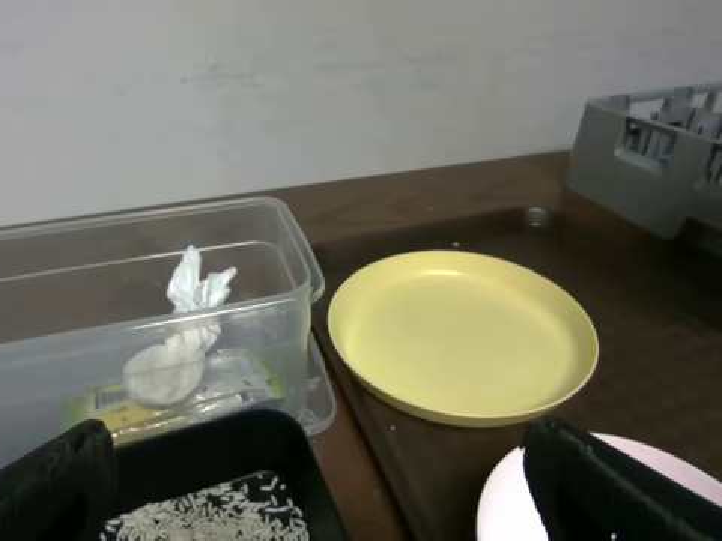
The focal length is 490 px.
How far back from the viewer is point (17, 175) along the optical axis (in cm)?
50.0

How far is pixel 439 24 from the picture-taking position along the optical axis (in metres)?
0.576

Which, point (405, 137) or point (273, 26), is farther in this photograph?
point (405, 137)

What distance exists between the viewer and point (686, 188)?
477 millimetres

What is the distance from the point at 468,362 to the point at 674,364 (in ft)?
0.462

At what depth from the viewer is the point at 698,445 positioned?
0.295 meters

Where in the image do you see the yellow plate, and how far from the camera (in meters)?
(464,334), 0.370 meters

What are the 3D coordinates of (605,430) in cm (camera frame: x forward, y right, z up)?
(30.1, 14.4, -9.5)

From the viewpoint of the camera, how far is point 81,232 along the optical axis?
305mm

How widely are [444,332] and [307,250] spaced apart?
144mm

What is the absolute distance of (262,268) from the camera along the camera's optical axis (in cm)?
35.4

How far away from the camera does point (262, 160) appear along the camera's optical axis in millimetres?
582

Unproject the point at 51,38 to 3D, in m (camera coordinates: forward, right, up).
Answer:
(0.452, -0.304, 0.229)

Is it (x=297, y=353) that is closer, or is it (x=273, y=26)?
(x=297, y=353)

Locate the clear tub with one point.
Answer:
[12, 329]

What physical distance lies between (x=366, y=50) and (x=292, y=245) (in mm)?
365

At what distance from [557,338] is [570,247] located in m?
0.154

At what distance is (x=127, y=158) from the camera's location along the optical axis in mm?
529

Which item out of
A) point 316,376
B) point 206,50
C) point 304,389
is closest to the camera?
point 304,389
